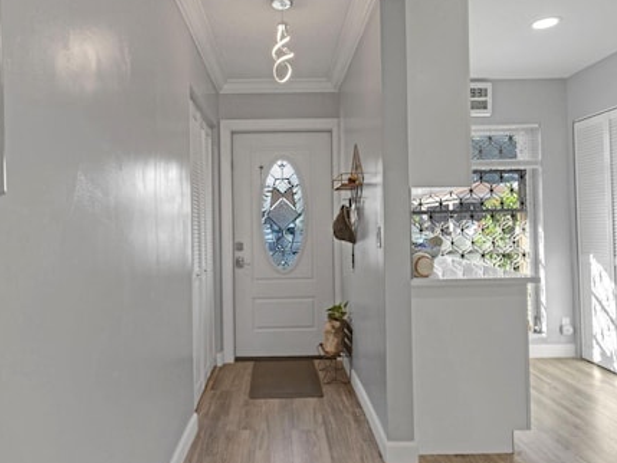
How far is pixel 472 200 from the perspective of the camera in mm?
4986

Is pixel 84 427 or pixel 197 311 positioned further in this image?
pixel 197 311

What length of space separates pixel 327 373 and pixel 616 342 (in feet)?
7.57

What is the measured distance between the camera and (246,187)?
4.86 meters

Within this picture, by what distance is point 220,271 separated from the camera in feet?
15.3

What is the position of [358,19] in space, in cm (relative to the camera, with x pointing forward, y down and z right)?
(321, -127, 30)

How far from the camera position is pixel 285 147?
16.0 feet

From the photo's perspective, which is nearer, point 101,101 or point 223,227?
point 101,101

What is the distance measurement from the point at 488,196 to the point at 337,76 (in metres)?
1.78

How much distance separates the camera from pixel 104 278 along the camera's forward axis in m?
1.58

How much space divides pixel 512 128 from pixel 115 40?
4.12 metres

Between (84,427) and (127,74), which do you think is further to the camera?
(127,74)

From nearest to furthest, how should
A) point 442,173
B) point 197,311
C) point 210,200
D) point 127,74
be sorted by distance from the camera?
point 127,74 → point 442,173 → point 197,311 → point 210,200

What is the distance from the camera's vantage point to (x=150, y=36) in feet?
7.24

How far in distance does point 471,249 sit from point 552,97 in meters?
1.56

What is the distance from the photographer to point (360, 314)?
3.70 metres

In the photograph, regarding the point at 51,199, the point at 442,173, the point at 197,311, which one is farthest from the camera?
the point at 197,311

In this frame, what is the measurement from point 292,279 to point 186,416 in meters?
2.14

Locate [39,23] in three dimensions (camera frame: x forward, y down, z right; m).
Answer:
(1.14, -0.46, -0.59)

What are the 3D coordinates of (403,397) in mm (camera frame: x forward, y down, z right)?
(2801, 841, 477)

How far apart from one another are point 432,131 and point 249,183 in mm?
2314

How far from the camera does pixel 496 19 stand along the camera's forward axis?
363cm

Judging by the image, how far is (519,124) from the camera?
195 inches
